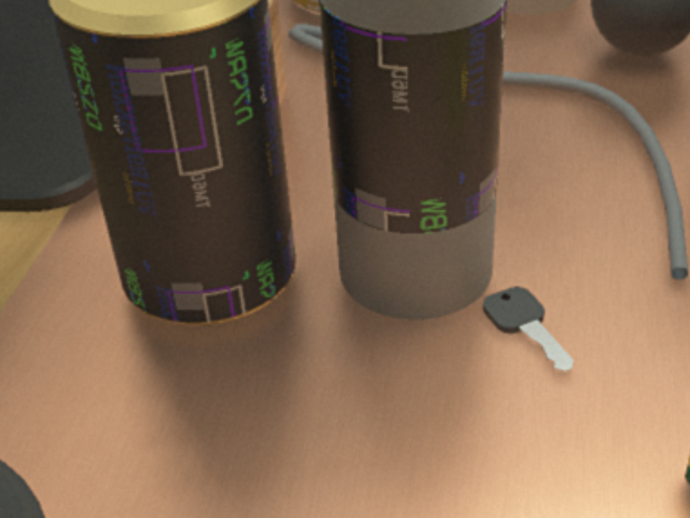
Q: i need the depth for the key seen at <527, 321>
Measure in cm. A rough figure will do.
A: 37
Q: Looking at this photo, would you say the point at <292, 0> is nearer to the camera than the point at <276, 225>? Yes or no?
A: no
Q: Estimate the camera's range to the point at <105, 203>. Measure in cm. A rough figure will do.
A: 36
Q: In terms of distance to the camera, which is greater: the point at <649, 49> or the point at <446, 35>?
A: point at <649, 49>
Q: Please compare the point at <451, 82> and the point at <294, 120> and say which is nearer to the camera.
A: point at <451, 82>
